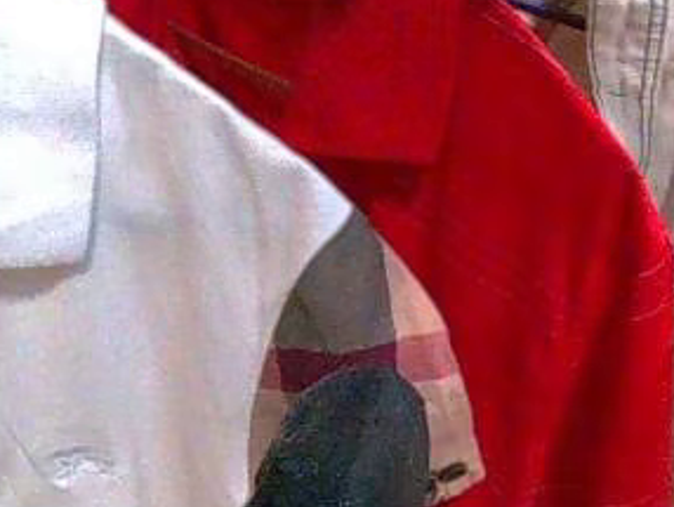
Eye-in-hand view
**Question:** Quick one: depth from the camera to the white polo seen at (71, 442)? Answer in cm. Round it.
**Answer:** 36 cm.

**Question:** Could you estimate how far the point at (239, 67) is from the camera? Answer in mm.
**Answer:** 402 mm.

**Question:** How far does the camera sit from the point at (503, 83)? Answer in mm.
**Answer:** 332 mm.

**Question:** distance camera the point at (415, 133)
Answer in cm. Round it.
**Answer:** 35 cm.

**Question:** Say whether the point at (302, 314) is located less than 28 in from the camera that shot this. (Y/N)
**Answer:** Y.

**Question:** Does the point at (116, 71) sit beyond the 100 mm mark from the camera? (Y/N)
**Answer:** Y.

